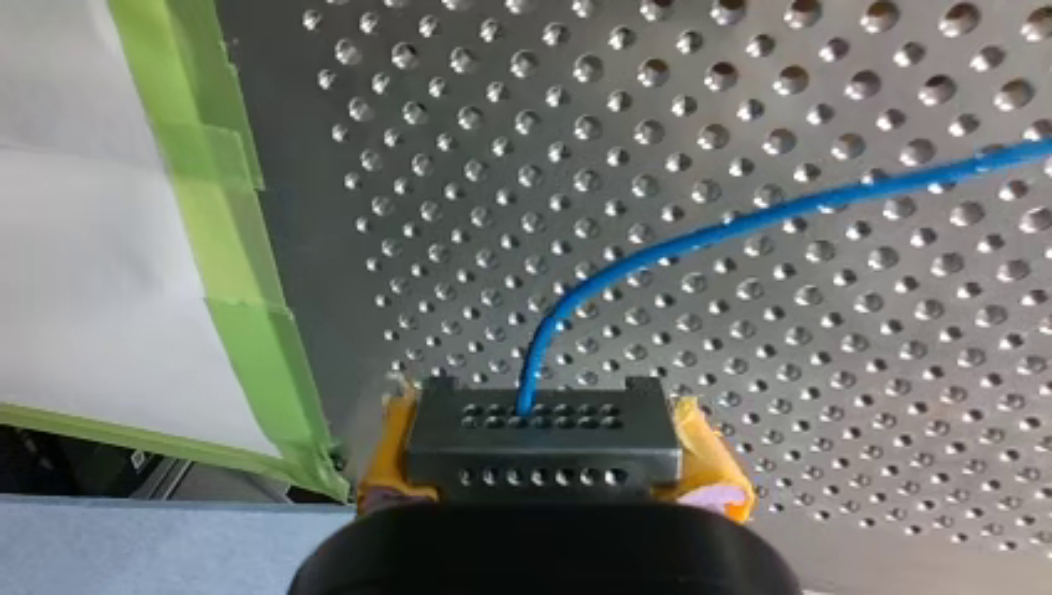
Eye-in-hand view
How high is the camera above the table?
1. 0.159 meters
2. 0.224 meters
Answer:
2.
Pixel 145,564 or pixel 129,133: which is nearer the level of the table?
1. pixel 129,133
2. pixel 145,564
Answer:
1.
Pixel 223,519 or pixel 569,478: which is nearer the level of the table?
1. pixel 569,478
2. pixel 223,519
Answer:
2.
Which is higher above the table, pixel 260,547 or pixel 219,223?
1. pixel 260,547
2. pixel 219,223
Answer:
1.
